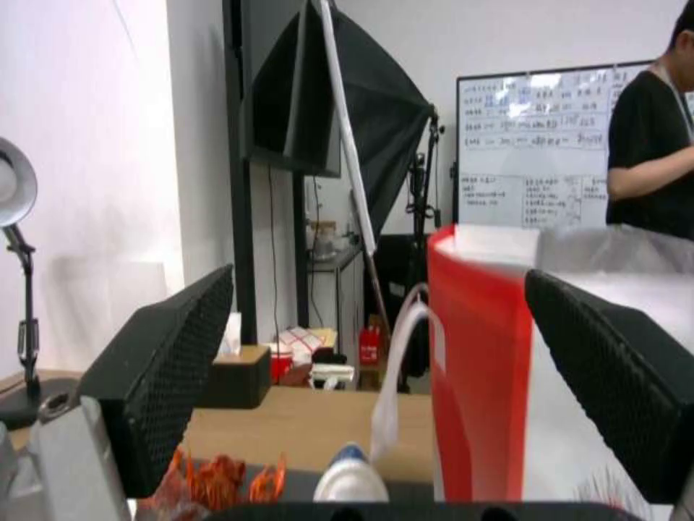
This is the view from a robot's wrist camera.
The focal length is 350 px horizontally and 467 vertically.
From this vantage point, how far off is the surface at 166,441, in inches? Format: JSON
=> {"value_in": 3.0}
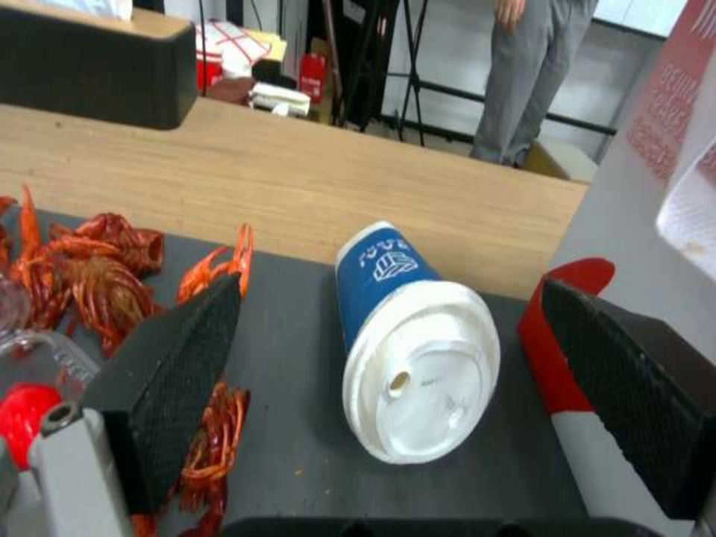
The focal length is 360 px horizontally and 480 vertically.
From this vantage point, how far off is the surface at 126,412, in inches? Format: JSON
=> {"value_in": 2.6}
